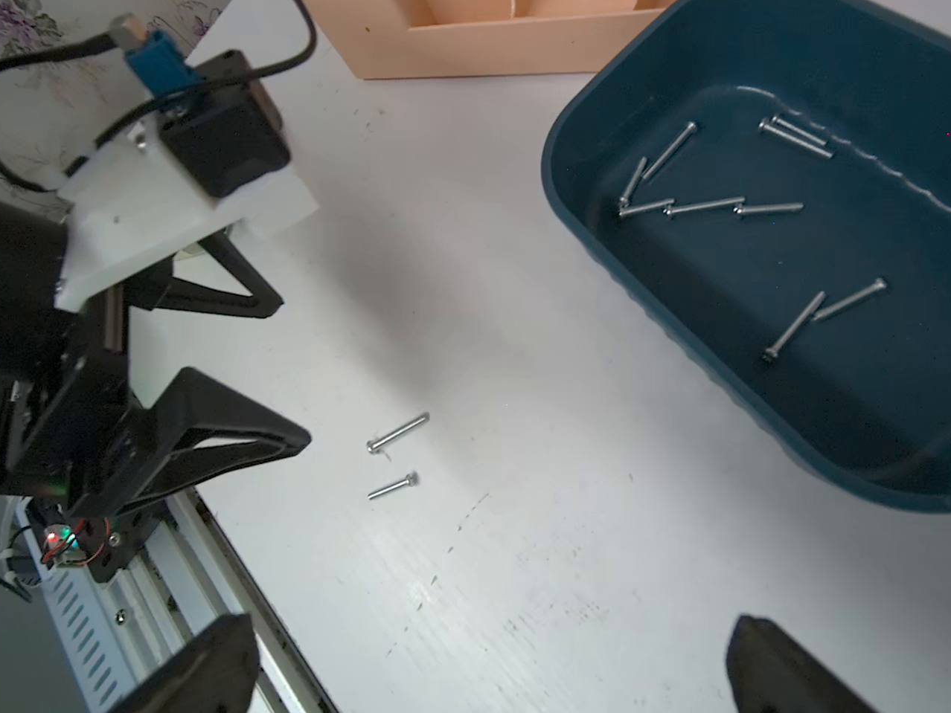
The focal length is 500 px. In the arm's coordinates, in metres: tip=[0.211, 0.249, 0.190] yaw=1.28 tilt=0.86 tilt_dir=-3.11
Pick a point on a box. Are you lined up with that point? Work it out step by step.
Box: at (907, 378)
Spot straight below the gripper: (603, 585)
Offset right in the image ≈ 0.150 m
Offset up in the image ≈ 0.090 m
Image right, in the arm's axes = (cos(yaw), sin(yaw)) = (cos(1.28), sin(1.28)) = (0.287, 0.958)
Image up, in the arm's axes = (-sin(yaw), cos(yaw)) = (-0.958, 0.287)
Move = offset right × image right + offset up × image up = 0.150 × (0.287, 0.958) + 0.090 × (-0.958, 0.287) = (-0.043, 0.170) m
New position = tip + move = (0.211, 0.249) + (-0.043, 0.170) = (0.168, 0.419) m
Length of the move = √((-0.043)² + 0.170²) = 0.175 m
Lined up (within 0.02 m)? 0.175 ≥ 0.02, so no
